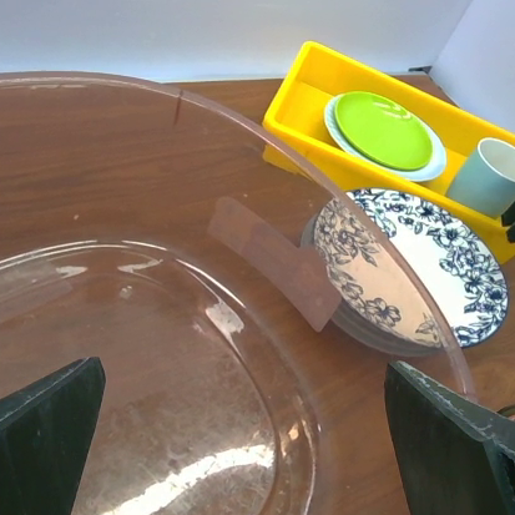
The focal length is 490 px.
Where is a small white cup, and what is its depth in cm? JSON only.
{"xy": [498, 171], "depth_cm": 56.3}
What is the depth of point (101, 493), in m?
0.34
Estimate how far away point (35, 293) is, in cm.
41.5
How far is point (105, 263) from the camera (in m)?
0.45
